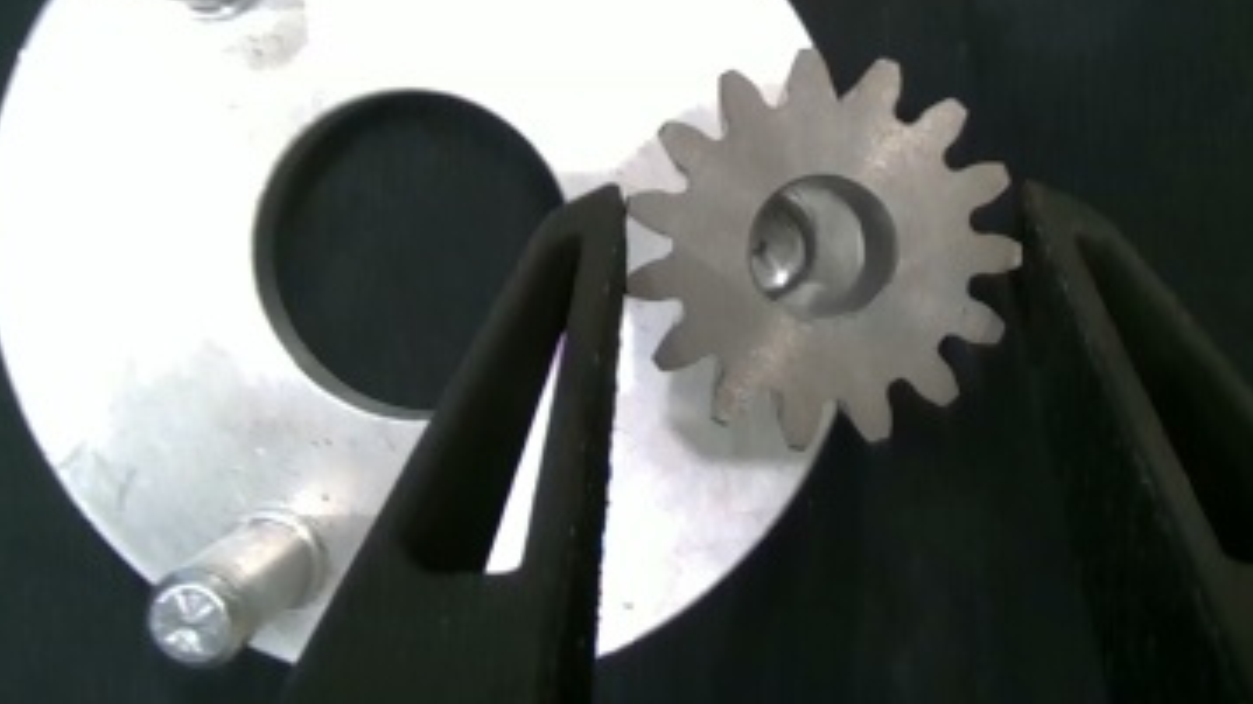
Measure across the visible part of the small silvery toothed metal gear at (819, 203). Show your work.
Physical size ≈ 3.8 cm
Edge pixels: (805, 50), (838, 406)
Apparent size = sqrt((838 - 805)^2 + (406 - 50)^2) = 358 px
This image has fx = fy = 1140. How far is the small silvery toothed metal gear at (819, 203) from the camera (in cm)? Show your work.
Distance = focal length * physical size / apparent size = 1140 * 3.8 / 358 = 12.1 cm
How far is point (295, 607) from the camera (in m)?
0.18
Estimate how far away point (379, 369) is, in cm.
18.5
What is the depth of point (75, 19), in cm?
17.6
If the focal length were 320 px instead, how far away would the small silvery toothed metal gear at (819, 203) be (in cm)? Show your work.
Distance = focal length * physical size / apparent size = 320 * 3.8 / 358 = 3.4 cm
